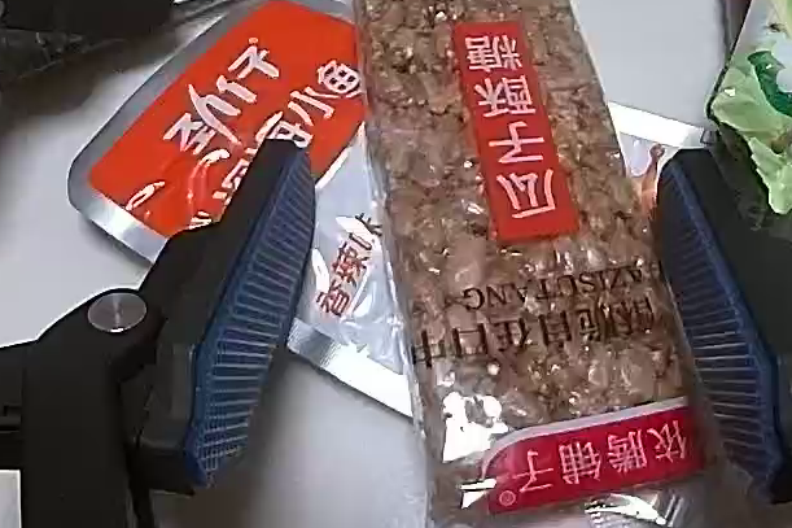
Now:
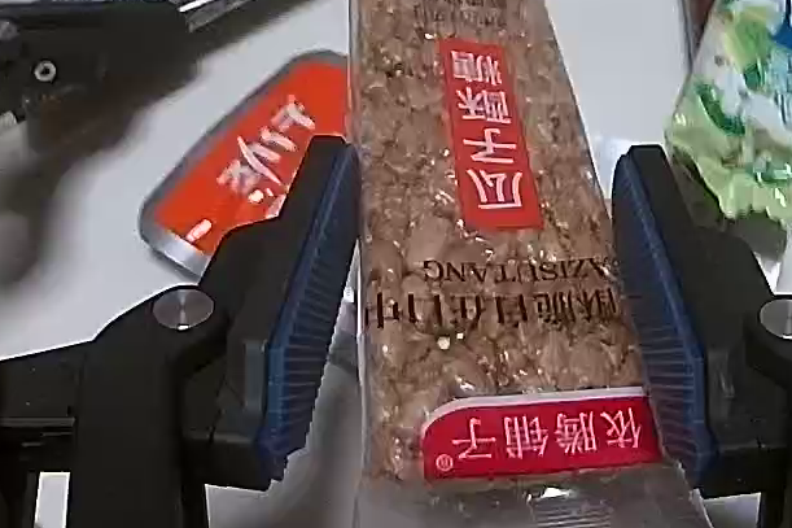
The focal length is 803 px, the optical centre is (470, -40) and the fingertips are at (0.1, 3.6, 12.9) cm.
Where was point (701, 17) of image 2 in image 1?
out of view
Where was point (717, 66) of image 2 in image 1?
[772, 34]
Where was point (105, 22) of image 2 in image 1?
out of view
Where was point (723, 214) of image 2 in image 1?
[771, 209]
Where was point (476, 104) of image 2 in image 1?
[497, 97]
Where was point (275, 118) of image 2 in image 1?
[233, 65]
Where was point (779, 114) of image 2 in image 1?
out of view
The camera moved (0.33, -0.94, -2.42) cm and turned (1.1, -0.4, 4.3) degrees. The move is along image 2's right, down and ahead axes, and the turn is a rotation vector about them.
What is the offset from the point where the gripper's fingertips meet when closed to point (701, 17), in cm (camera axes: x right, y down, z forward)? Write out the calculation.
In image 1: out of view, so can't triangulate
Depth ~ 18.2 cm
Right of the camera ~ 5.4 cm
Down from the camera ~ 1.3 cm
From the fingertips = (right, down, depth) - fingertips = (5.4, 1.3, 18.2) - (0.1, 3.6, 12.9) = (5.3, -2.3, 5.3) cm
Between the fingers? no
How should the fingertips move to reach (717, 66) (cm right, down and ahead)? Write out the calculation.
In image 1: (772, 34)
Lens distortion: large, but it has little effect on this depth
Corrected for the turn = (772, 34) rotated by (-1.1, 0.4, -4.3) degrees = (784, 27)
Parallax in x = 784 - 717 = 67 px
Pixels from centre = 784 - 470 = 314 px
Depth = (focal length * move right - pixels from centre * move ahead) / parallax = (803 * 0.33 - 314 * (-2.42)) / 67 = (264.99 - (-759.88)) / 67 = 1024.87 / 67 = 15.3 cm
Right of the camera ~ 4.9 cm
Down from the camera ~ 2.1 cm
From the fingertips = (right, down, depth) - fingertips = (4.9, 2.1, 15.3) - (0.1, 3.6, 12.9) = (4.8, -1.5, 2.4) cm
Between the fingers? no
